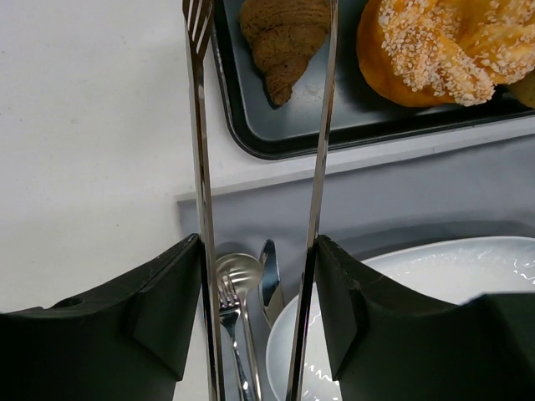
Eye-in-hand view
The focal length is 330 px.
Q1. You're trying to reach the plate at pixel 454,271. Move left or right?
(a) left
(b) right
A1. b

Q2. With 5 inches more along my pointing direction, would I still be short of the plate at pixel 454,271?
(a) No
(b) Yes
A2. a

